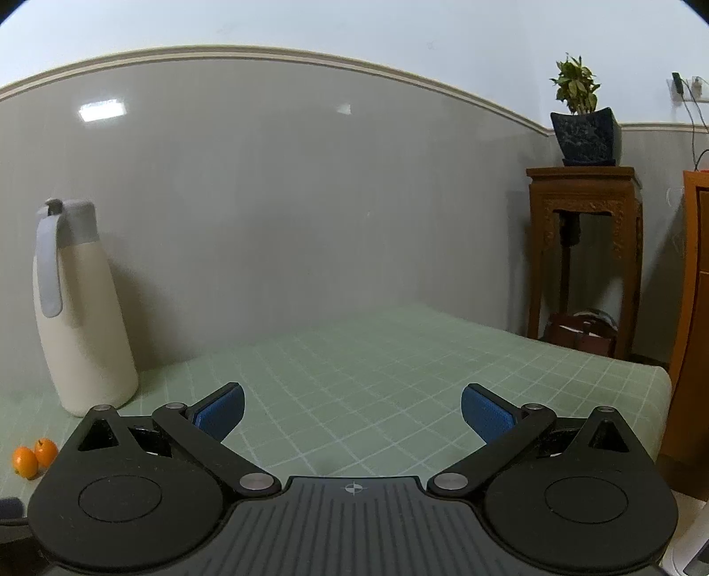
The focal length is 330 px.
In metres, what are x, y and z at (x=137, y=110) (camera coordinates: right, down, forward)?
(-0.350, -0.318, 0.391)

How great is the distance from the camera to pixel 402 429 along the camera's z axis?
0.958 feet

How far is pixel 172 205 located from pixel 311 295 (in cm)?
29.3

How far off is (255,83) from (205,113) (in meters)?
0.110

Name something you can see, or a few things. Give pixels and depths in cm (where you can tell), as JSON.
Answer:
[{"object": "oranges", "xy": [34, 457]}, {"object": "potted plant", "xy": [586, 137], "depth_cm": 64.0}]

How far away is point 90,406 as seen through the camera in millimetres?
301

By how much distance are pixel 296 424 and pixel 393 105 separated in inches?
25.92

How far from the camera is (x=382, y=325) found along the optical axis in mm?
598

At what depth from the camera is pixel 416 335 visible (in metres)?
0.535

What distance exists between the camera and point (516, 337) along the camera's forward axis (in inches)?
18.69

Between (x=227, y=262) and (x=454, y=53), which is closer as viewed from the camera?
(x=227, y=262)

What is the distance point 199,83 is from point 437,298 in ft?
2.239

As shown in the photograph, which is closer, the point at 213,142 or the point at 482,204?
the point at 213,142

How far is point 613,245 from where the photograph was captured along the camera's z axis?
62.4 cm

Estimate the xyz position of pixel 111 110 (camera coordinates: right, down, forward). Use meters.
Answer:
(-0.391, -0.317, 0.366)

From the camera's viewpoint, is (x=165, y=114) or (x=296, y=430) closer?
(x=296, y=430)

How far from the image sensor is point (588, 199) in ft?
2.147

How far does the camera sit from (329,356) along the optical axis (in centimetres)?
47.3
